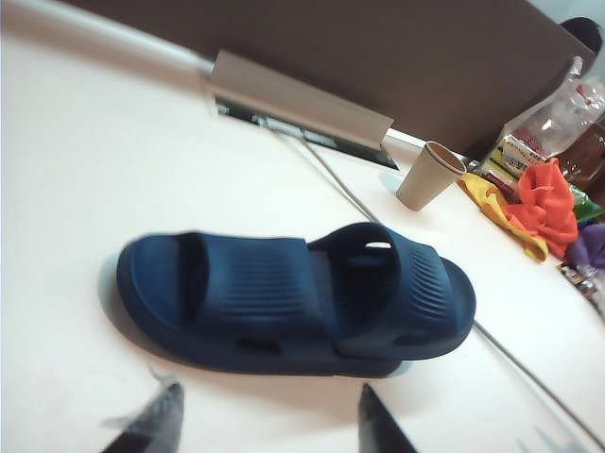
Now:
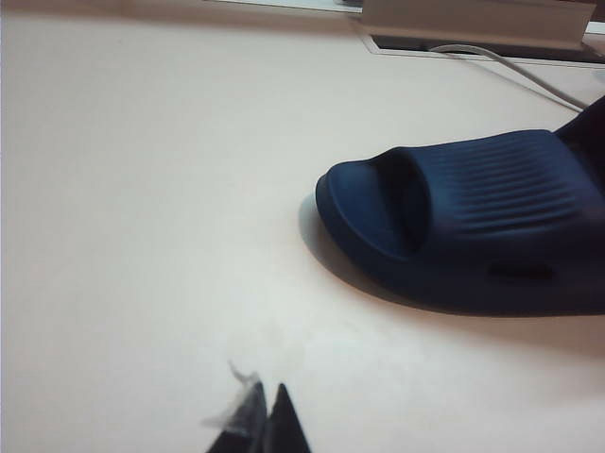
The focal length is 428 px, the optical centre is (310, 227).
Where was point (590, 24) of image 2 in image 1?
[389, 130]
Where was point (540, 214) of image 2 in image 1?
[278, 308]
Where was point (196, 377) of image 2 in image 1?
out of view
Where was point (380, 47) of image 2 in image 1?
[220, 112]
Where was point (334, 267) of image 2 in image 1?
[120, 324]
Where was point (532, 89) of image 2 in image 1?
[329, 180]
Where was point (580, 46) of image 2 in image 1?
[379, 147]
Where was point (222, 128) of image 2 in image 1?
[43, 169]
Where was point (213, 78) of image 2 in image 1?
[45, 109]
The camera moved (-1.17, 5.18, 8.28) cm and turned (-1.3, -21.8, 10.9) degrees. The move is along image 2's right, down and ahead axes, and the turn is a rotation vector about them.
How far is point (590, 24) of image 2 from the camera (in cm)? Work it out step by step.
In image 1: (389, 130)
Lens distortion: small
With the camera's turn undone = (389, 130) rotated by (1.3, 21.8, -10.9) degrees = (554, 72)
Disparity in y = 72 - 24 = 48 px
Pixels from centre = 72 - 227 = -155 px
Depth = (focal length * move down - pixels from centre * move ahead) / disparity = (428 * 5.18 - (-155) * 8.28) / 48 = (2217.04 - (-1283.4)) / 48 = 3500.44 / 48 = 72.9 cm
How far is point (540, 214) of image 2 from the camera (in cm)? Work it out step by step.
In image 1: (278, 308)
Lens distortion: small
With the camera's turn undone = (278, 308) rotated by (1.3, 21.8, -10.9) degrees = (460, 291)
Disparity in x = 460 - 540 = -80 px
Pixels from centre = 460 - 310 = 150 px
Depth = (focal length * move right - pixels from centre * move ahead) / disparity = (428 * (-1.17) - 150 * 8.28) / (-80) = (-500.76 - 1242) / (-80) = -1742.76 / (-80) = 21.8 cm
